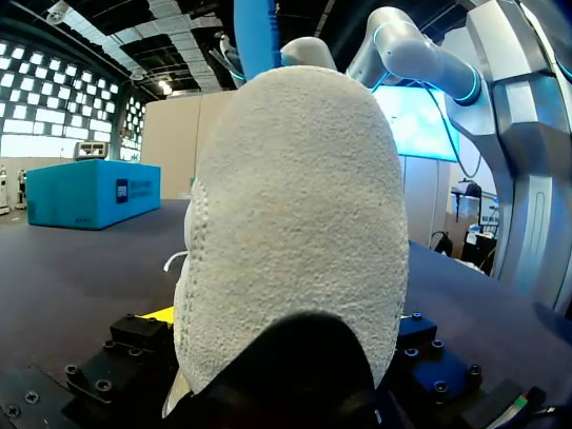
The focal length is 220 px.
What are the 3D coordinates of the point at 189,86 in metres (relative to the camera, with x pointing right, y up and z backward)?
(-3.402, 4.612, -6.491)

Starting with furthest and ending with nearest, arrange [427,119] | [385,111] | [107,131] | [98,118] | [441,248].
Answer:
1. [107,131]
2. [98,118]
3. [441,248]
4. [385,111]
5. [427,119]

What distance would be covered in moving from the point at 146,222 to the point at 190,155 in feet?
7.149

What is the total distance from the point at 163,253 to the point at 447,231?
294.5cm

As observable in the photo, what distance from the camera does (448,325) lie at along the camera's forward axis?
13.0cm

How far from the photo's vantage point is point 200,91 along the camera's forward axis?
651.0 centimetres

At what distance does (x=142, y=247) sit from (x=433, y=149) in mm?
2000

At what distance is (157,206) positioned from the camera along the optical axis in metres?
0.645

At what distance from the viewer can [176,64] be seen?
17.734 ft

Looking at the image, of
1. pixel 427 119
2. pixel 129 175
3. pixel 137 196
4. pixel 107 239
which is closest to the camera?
pixel 107 239

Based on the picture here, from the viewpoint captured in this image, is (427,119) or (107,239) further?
(427,119)

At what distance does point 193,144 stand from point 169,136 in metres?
0.365

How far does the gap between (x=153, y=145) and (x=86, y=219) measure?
2495 millimetres

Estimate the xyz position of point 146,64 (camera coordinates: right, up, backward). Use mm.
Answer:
(-4466, 4989, -5004)

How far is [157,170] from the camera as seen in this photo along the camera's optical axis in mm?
625

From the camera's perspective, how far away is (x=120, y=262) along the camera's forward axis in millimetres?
210

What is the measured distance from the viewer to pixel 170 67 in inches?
217.01

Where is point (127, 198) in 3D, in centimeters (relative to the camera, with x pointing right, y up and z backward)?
(-38.5, 4.2, -44.5)

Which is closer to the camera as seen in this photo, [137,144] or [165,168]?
[165,168]

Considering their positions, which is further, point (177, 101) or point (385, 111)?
point (177, 101)

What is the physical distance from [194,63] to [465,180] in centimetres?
709.1

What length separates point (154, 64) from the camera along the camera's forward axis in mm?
5124

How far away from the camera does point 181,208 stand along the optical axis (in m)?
0.685
